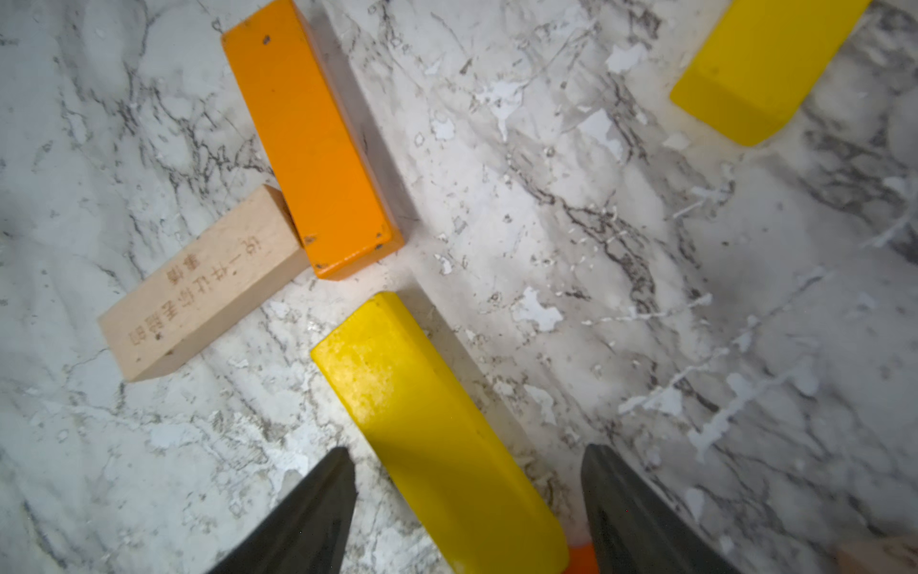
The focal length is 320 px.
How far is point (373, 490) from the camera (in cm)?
11.0
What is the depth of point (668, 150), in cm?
10.3
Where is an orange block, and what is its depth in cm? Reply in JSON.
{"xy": [342, 220], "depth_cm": 10.1}
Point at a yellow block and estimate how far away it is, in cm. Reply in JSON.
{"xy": [486, 517], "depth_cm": 9.3}
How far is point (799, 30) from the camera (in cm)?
8.8
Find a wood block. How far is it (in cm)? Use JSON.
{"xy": [246, 256], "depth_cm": 10.4}
